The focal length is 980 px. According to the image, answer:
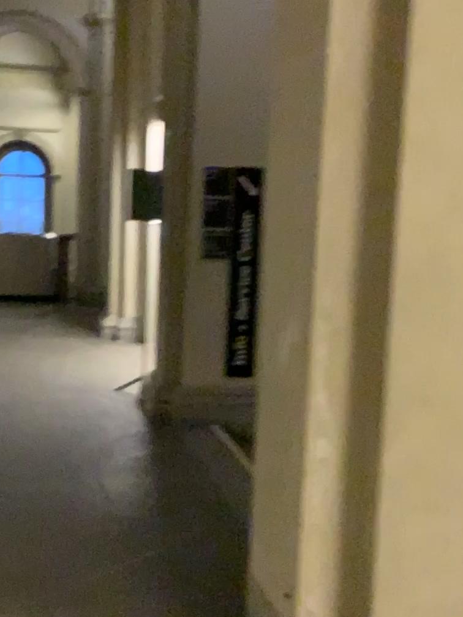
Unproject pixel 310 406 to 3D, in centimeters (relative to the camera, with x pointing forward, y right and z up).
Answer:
(304, 24, -30)

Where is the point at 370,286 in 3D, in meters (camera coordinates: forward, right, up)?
(2.96, 0.41, 0.06)

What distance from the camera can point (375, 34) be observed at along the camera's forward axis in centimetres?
289

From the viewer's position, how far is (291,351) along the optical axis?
125 inches

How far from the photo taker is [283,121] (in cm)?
319

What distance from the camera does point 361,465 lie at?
3.04m

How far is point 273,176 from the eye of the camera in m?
3.25

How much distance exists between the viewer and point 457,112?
2.81 metres

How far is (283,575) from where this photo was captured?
3.23m

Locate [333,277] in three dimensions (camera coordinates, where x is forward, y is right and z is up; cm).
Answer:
(298, 31, 9)

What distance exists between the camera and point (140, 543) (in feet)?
14.6

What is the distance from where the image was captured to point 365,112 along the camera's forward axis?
9.53ft
